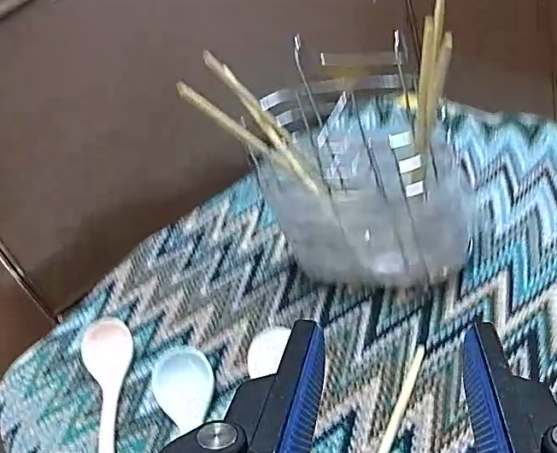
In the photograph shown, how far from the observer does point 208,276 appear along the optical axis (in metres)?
0.474

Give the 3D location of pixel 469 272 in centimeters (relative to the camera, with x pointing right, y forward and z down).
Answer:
(14.1, 37.4, 3.5)

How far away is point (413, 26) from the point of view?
0.640 metres

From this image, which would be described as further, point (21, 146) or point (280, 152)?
point (21, 146)

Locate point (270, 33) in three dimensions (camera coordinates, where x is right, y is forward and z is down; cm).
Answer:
(-1.5, 55.6, -21.0)

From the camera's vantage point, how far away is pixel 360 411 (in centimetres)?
32.1

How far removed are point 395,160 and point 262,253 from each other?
0.625ft

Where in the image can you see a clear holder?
[373,202]

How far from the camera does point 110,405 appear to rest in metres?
0.387

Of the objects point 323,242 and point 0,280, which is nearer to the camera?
point 323,242

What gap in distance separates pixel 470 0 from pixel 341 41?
22.3 cm

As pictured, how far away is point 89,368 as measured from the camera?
41.6cm

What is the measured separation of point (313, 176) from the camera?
34.5 cm

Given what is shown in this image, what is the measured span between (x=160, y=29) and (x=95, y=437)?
377mm

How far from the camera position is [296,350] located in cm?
10.9

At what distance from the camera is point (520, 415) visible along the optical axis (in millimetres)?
80

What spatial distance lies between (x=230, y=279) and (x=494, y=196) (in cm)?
24.1

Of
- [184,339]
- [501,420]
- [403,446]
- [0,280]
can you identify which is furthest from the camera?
[0,280]
